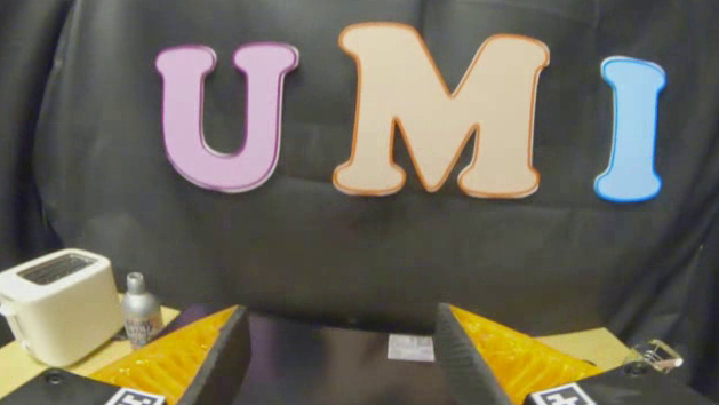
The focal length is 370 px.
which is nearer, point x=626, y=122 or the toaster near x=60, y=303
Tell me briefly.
The toaster near x=60, y=303, I think.
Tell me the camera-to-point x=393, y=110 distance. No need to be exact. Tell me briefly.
Maybe 62 centimeters.
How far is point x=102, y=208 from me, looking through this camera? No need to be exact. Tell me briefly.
Estimated at 73 centimeters.
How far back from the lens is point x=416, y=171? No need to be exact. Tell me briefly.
64 centimeters from the camera.
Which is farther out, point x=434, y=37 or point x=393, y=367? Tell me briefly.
It's point x=434, y=37.
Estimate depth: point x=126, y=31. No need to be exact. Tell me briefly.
62 centimeters or so.
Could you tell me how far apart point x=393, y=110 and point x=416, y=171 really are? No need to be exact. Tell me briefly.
roughly 13 centimeters
